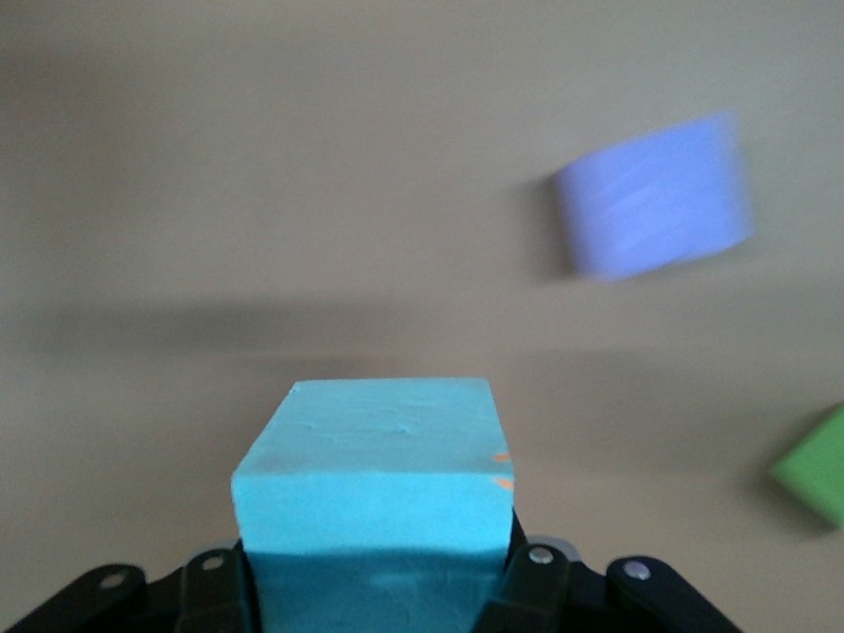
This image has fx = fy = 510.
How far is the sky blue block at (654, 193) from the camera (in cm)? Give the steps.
True span ~ 5.9 cm
Edges: (640, 137), (673, 263)
Span in pixels = sqrt((673 - 640)**2 + (263 - 137)**2) = 130 px
Distance from the camera = focal length * true span / span in pixels = 510 * 5.9 / 130 = 23.1 cm
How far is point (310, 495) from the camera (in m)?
0.11
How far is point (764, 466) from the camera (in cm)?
30.2
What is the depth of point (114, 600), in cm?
9.8
